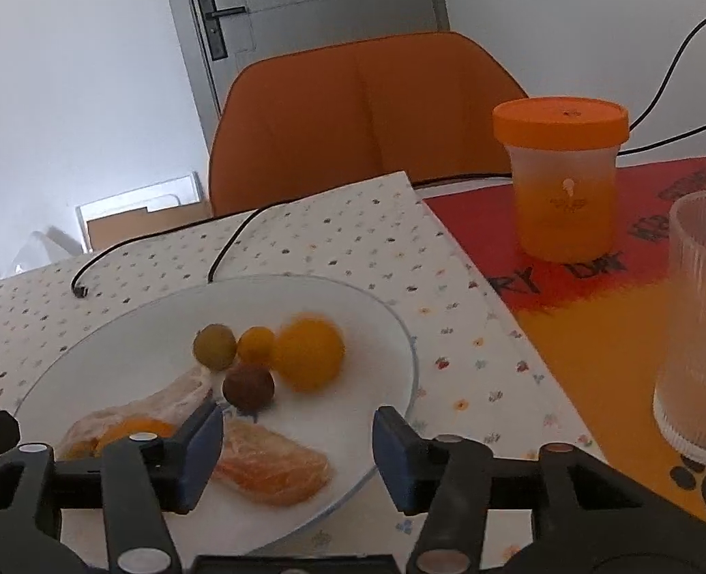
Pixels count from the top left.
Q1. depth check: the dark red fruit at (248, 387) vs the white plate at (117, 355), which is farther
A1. The white plate

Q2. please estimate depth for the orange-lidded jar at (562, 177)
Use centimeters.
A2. 31.8cm

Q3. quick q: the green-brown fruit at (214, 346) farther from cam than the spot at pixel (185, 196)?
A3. No

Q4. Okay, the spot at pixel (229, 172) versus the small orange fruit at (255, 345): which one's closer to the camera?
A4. The small orange fruit at (255, 345)

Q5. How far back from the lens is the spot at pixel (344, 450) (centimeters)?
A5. 21.1cm

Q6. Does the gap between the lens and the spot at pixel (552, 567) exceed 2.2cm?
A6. Yes

